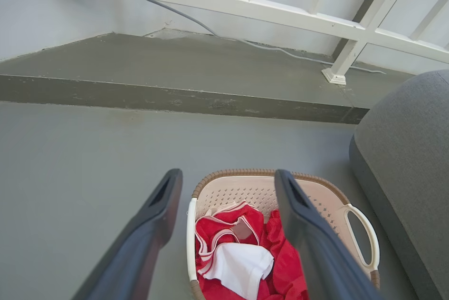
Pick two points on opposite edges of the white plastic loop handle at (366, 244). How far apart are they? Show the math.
Physical size ≈ 10.6 cm
Edges: (349, 204), (377, 269)
Size in pixels = sqrt((377 - 349)^2 + (269 - 204)^2) = 71 px
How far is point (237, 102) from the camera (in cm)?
64.8
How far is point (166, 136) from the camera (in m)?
0.576
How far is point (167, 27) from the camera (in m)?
0.786
